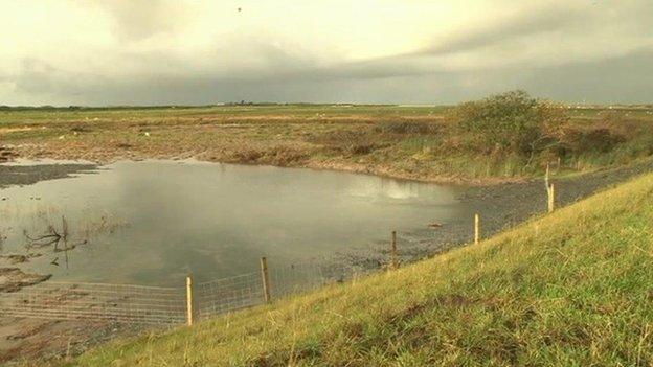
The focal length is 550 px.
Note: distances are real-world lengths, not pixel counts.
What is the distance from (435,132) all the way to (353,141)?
32.2ft

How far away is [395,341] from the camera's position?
20.0 ft

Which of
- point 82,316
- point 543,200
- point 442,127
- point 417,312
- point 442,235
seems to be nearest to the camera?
point 417,312

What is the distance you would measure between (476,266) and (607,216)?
4110 mm

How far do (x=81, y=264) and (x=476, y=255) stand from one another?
1605 cm

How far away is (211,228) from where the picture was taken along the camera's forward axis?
90.6 feet

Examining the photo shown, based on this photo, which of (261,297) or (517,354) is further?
(261,297)

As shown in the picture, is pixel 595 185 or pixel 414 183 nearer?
pixel 595 185

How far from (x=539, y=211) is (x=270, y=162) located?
35.1 m

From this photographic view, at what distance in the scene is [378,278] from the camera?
13680mm

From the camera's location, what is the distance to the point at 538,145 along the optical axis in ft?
153

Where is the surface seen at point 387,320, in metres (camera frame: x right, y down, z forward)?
(0.74, 1.66, 6.59)

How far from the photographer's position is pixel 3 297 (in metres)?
17.5

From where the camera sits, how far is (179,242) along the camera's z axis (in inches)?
981

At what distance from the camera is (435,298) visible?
720 centimetres

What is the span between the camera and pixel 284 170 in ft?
173

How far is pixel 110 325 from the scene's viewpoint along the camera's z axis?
14836 mm

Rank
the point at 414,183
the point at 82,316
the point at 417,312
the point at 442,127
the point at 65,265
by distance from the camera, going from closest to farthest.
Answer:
the point at 417,312
the point at 82,316
the point at 65,265
the point at 414,183
the point at 442,127

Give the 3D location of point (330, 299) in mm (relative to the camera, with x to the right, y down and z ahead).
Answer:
(76, 2423, 11383)

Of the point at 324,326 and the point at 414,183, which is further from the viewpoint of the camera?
the point at 414,183

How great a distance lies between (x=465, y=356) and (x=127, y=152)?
230ft

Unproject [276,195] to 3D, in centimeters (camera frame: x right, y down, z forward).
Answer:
(-351, 81, 3856)

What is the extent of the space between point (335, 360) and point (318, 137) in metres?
67.6
